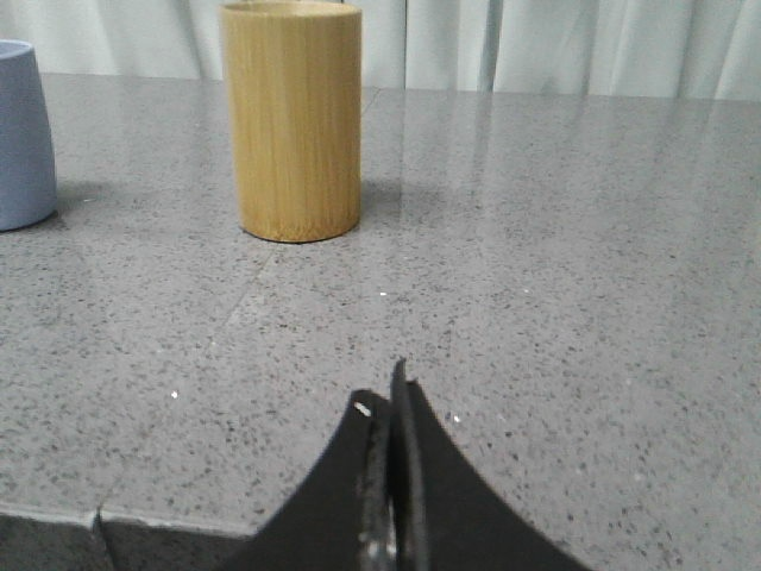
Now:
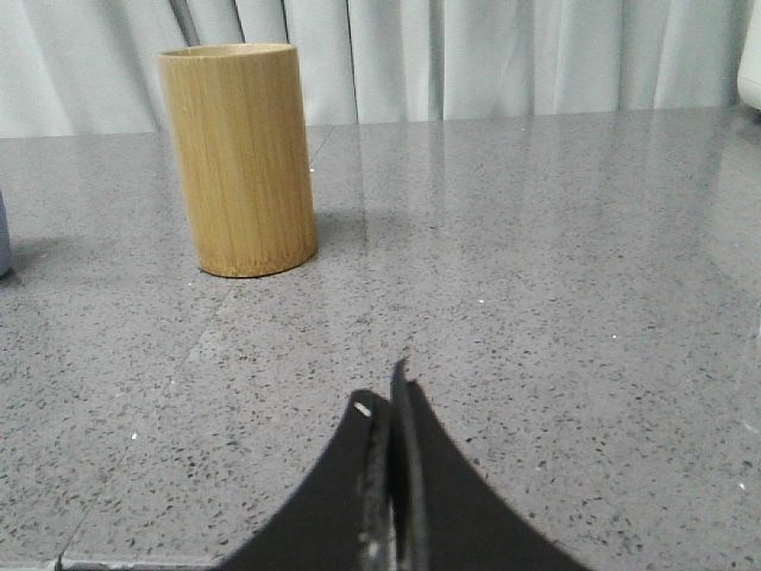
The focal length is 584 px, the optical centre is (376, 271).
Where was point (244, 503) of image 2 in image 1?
[281, 474]
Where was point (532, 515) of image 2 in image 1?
[570, 518]
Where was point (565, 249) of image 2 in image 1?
[615, 243]
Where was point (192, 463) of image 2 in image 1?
[231, 428]
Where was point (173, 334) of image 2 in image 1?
[214, 294]
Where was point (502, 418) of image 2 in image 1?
[543, 415]
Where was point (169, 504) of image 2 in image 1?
[207, 467]
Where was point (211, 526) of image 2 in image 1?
[247, 493]
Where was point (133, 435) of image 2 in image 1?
[174, 394]
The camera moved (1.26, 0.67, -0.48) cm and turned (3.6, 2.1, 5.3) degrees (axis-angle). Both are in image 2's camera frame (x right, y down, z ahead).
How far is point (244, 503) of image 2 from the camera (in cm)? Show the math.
Match in image 1: (281, 474)
Lens distortion: small
With the camera's turn undone = (281, 474) rotated by (-3.6, -2.1, -5.3) degrees = (278, 527)
Parallax in x = 278 - 244 = 34 px
Pixels from centre = 278 - 376 = -98 px
Depth = (focal length * move right - pixels from centre * move ahead) / parallax = (584 * 1.26 - (-98) * (-0.48)) / 34 = (735.84 - 47.04) / 34 = 688.8 / 34 = 20.3 cm
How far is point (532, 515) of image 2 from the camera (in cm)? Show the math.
Match in image 1: (570, 518)
Lens distortion: small
With the camera's turn undone = (570, 518) rotated by (-3.6, -2.1, -5.3) degrees = (576, 541)
Parallax in x = 576 - 532 = 44 px
Pixels from centre = 576 - 376 = 200 px
Depth = (focal length * move right - pixels from centre * move ahead) / parallax = (584 * 1.26 - 200 * (-0.48)) / 44 = (735.84 - (-96)) / 44 = 831.84 / 44 = 18.9 cm
